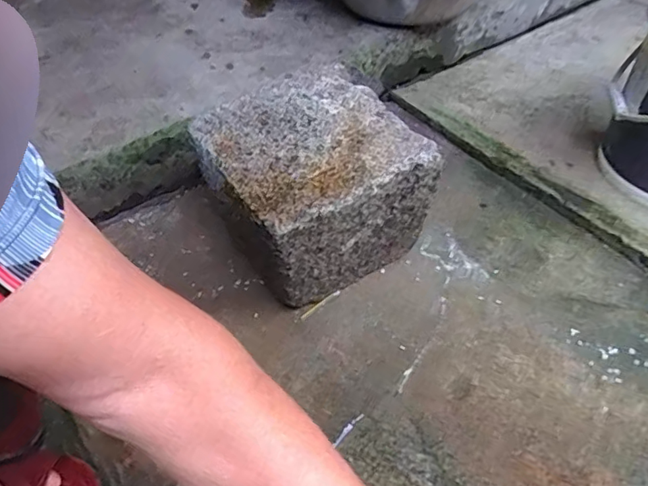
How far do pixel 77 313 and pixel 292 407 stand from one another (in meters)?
0.152

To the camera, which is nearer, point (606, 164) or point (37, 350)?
point (37, 350)

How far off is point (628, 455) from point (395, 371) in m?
0.314

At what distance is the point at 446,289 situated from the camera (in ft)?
2.986

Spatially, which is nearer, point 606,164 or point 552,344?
point 552,344

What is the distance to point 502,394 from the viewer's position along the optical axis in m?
0.779

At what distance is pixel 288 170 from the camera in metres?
0.735

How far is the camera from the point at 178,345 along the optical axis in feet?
0.985

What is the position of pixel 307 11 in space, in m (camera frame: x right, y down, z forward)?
(-0.036, -0.505, 1.134)

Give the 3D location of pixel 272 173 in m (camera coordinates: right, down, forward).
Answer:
(-0.073, -0.098, 0.731)

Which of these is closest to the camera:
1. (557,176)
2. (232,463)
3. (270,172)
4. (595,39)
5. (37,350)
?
(37,350)

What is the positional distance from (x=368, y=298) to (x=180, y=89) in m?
0.530

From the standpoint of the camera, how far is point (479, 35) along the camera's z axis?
127.5cm

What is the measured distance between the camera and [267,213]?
2.255 feet

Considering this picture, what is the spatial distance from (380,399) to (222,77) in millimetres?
662

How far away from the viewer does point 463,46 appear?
49.77 inches

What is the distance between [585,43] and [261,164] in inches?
39.65

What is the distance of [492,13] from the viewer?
123.0cm

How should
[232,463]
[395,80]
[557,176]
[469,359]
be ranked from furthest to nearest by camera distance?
[395,80] → [557,176] → [469,359] → [232,463]

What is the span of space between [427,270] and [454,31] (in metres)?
0.610

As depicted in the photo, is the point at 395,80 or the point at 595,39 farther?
the point at 595,39

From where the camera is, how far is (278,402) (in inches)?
12.95

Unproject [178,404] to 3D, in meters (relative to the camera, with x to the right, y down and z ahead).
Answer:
(-0.084, 0.093, 0.301)
